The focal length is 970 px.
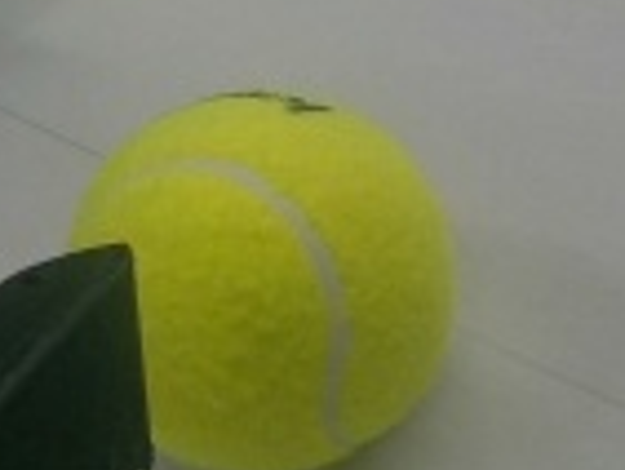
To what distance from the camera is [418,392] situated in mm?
167

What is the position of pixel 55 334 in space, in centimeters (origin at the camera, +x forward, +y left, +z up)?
(8.0, 2.0, -0.8)

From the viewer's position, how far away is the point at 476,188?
0.749 ft

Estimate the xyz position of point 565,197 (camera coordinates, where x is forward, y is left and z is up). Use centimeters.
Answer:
(22.0, -5.9, 0.9)

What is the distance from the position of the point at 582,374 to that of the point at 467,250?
43mm

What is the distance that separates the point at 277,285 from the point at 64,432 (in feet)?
0.219

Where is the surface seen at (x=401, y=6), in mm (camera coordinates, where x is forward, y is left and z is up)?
(292, -28, 69)

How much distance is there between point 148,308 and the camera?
14.9 cm

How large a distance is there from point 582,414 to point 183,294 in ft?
0.265

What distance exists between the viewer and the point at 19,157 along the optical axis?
0.905ft

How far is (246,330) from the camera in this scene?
145 mm

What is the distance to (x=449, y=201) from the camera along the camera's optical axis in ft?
0.745

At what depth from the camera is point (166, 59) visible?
296mm

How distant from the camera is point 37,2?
0.337m

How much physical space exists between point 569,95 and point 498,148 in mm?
26

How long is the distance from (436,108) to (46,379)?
0.189 meters

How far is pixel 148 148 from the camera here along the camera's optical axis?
16.2cm
